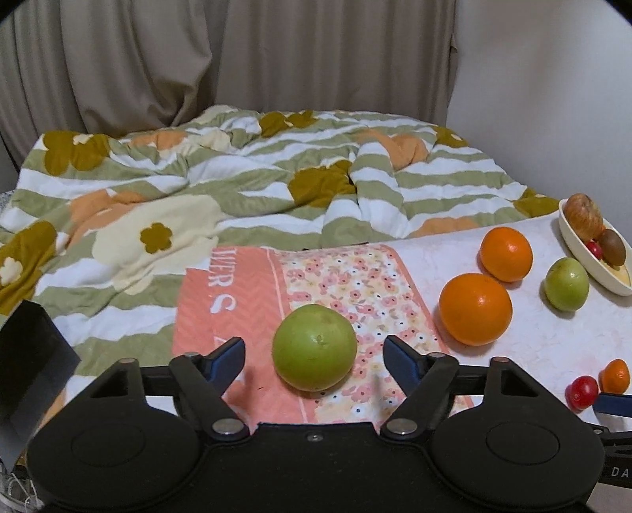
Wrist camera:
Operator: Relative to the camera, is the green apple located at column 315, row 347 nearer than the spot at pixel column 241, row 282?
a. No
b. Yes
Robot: b.
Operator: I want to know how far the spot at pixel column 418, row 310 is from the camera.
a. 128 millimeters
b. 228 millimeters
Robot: b.
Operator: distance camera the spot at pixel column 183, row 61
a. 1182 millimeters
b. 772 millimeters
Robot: b.
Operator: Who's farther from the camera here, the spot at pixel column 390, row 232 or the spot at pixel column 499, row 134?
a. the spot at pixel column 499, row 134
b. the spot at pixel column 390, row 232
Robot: a.
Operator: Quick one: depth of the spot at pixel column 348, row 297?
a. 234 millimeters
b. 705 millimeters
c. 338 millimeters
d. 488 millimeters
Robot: a.
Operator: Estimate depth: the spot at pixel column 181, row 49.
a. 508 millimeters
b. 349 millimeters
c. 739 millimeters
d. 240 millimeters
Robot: c.
